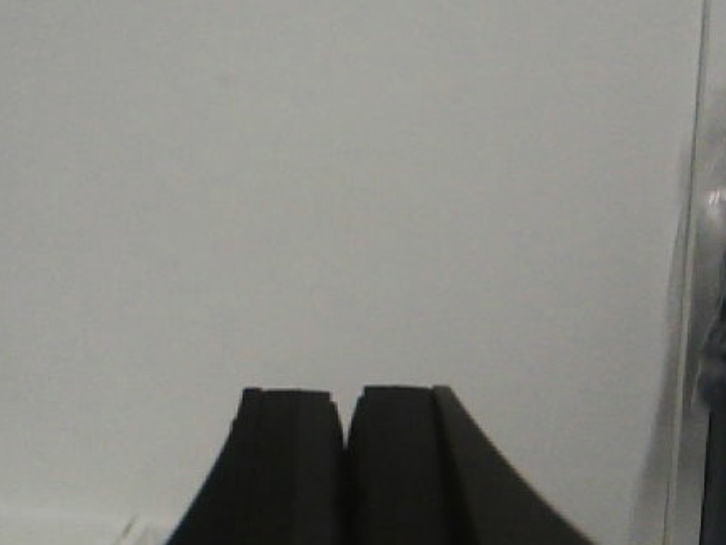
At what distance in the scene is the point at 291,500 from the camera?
0.088 m

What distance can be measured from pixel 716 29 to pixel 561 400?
1.100ft

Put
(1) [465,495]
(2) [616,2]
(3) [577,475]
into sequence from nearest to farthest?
(1) [465,495] < (2) [616,2] < (3) [577,475]

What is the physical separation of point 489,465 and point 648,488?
70.5 cm

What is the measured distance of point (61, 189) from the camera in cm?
72.5

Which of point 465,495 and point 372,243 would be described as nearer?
point 465,495

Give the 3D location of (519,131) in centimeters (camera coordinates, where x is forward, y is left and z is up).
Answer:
(70.2, -13.3, 12.1)

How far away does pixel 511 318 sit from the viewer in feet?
2.374

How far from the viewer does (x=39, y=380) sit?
0.750 meters

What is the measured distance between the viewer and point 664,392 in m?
0.727

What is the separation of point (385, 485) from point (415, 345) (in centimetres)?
64.0

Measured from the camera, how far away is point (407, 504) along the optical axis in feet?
0.296

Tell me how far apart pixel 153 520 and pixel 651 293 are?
19.06 inches

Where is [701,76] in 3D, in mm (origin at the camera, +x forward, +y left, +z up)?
(686, -278, 163)

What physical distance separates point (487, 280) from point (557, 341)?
0.265 ft

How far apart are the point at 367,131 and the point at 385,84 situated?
4.3cm

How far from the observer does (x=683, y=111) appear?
2.281 feet

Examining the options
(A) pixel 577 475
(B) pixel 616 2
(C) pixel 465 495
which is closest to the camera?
(C) pixel 465 495

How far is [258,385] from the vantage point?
0.743m

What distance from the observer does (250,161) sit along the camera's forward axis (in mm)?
714

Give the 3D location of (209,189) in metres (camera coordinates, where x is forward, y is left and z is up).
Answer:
(0.719, 0.135, 0.073)

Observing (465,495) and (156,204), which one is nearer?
(465,495)

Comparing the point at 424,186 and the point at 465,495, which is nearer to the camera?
the point at 465,495
